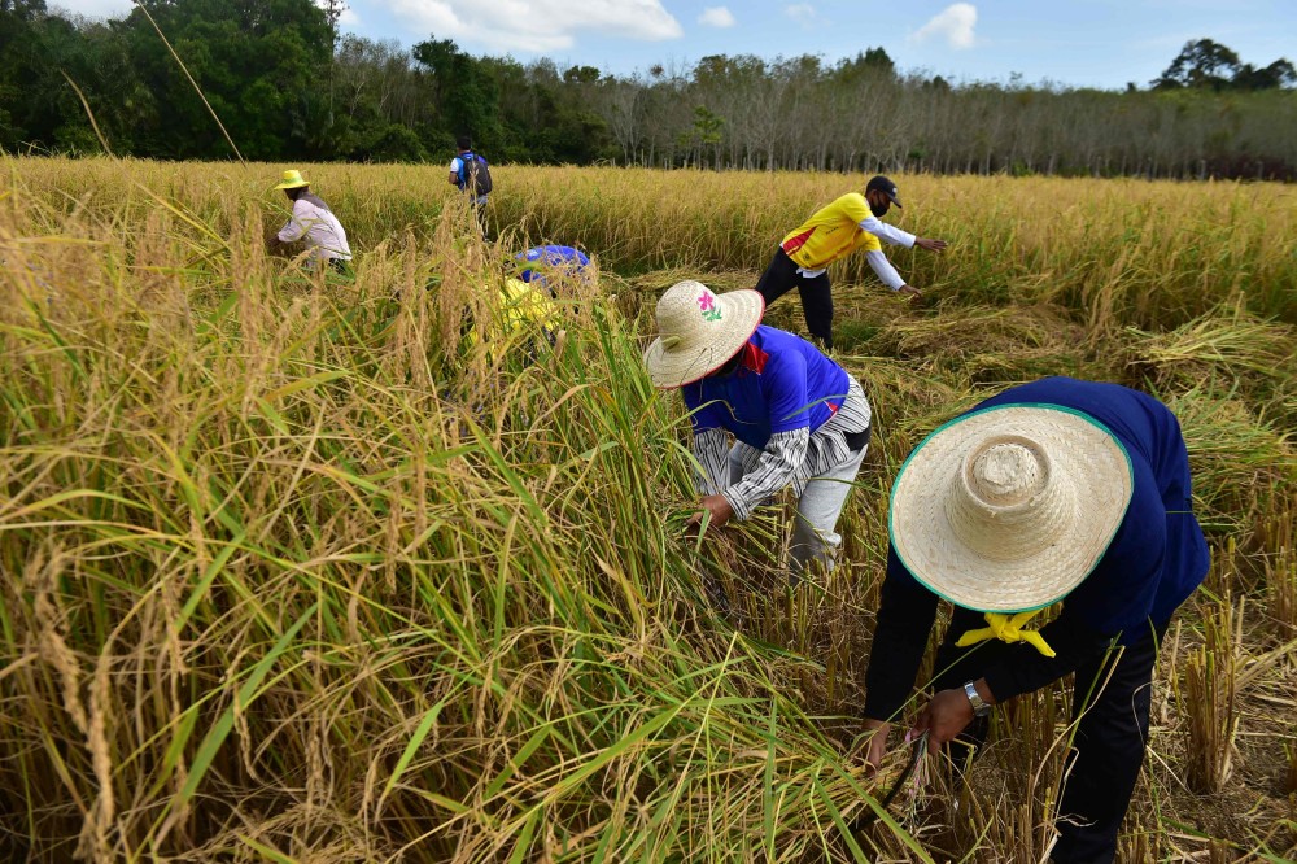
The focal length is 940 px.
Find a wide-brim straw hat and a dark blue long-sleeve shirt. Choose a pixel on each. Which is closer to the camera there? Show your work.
Wide-brim straw hat: pixel (1009, 506), depth ≈ 149.8 cm
Dark blue long-sleeve shirt: pixel (1106, 590), depth ≈ 164.9 cm
Comparison: 149.8 < 164.9
Closer to the camera: wide-brim straw hat
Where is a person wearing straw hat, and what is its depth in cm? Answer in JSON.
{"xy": [761, 413], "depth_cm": 264.6}
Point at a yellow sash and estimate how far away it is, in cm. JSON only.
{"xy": [1008, 632], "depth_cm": 168.2}
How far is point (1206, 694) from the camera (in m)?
2.09
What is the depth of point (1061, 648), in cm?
172.1
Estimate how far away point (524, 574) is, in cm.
152.3
